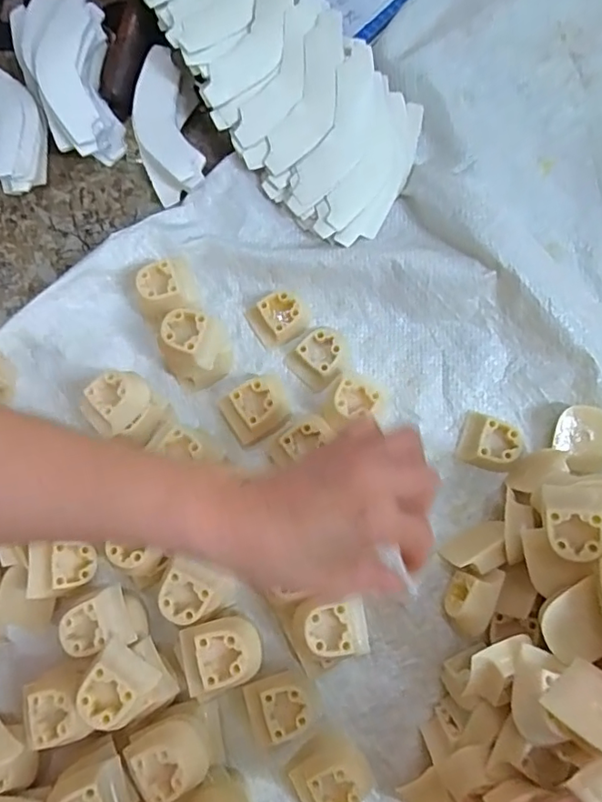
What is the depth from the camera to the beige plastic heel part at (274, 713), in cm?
35.2
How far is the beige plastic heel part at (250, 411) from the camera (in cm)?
39.0
